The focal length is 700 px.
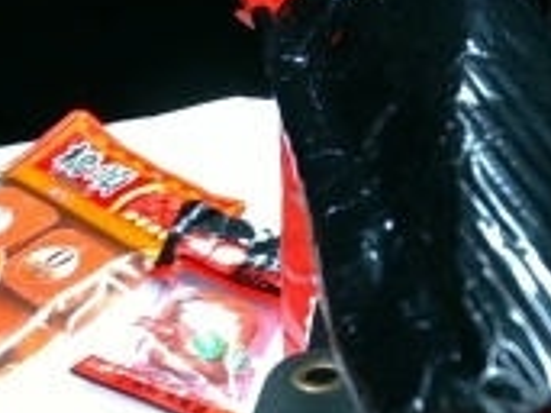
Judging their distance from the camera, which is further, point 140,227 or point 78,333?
point 140,227

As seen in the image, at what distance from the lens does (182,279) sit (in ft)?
1.479

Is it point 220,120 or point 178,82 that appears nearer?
point 220,120

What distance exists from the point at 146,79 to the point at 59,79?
16.1cm

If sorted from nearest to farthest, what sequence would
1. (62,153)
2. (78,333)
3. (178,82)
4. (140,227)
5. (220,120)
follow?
(78,333)
(140,227)
(62,153)
(220,120)
(178,82)

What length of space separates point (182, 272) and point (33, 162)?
18.1 centimetres

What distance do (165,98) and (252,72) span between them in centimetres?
19.1

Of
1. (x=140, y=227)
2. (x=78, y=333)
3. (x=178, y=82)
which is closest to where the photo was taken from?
(x=78, y=333)

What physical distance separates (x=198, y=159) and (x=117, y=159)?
6.1 cm

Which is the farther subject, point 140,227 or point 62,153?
point 62,153

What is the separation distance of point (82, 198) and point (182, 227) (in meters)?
0.089

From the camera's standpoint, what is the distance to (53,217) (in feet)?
1.666

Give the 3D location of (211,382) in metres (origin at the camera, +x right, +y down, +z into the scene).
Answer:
(-0.034, 0.098, 0.400)

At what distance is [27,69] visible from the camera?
1.220 metres

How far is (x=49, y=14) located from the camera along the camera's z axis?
1.200m

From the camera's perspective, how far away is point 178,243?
1.581 ft

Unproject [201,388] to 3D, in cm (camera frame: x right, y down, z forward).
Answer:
(-3.9, 10.1, 39.8)

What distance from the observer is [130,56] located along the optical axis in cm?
131.9

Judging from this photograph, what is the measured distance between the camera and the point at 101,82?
4.292 feet

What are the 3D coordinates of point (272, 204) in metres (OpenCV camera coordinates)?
(0.000, -0.001, 0.544)

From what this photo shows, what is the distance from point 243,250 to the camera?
47.8 cm

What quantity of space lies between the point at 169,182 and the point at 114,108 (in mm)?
844

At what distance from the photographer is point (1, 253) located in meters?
0.477
